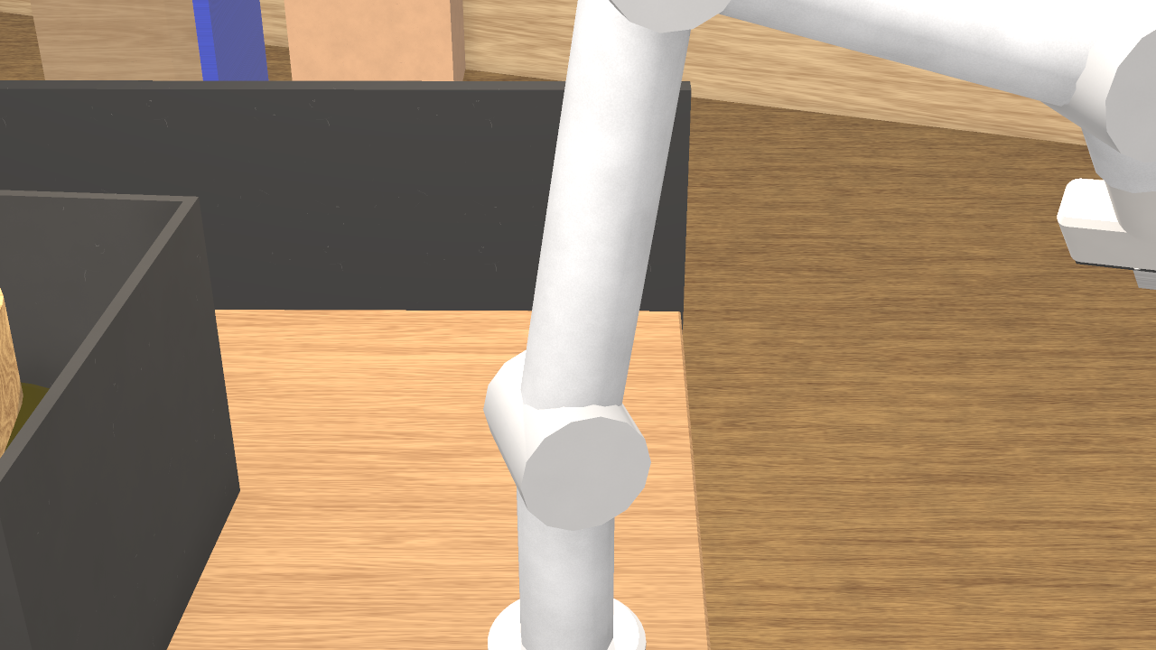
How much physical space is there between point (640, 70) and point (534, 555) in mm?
273

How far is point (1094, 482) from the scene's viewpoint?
8.396ft

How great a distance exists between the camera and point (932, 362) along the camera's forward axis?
2.89 metres

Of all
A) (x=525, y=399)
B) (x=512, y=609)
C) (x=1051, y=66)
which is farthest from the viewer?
(x=512, y=609)

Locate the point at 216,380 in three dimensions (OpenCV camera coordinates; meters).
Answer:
(-0.231, 0.035, 0.975)

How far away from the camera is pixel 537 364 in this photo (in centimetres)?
75.4

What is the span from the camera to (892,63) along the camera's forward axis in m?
3.83

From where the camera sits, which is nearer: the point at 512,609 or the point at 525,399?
the point at 525,399

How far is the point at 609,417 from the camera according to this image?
75.0 centimetres

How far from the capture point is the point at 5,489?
2.229ft

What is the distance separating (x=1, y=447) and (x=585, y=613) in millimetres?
342

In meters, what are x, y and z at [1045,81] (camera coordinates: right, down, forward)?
(0.208, -0.108, 0.680)

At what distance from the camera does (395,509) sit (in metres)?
1.02

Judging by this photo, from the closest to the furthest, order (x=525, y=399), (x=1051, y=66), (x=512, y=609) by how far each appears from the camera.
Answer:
1. (x=1051, y=66)
2. (x=525, y=399)
3. (x=512, y=609)

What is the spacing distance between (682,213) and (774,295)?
71.18 inches

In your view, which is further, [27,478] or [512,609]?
[512,609]

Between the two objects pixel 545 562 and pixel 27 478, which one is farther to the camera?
pixel 545 562

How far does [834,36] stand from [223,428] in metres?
0.51

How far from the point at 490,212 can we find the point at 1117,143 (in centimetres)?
73.6

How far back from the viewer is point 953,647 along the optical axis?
221.2cm

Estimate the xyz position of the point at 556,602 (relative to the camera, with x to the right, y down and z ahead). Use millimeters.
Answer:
(-11, 148, 816)

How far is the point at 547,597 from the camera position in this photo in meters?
0.81

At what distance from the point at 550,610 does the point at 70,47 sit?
11.423ft
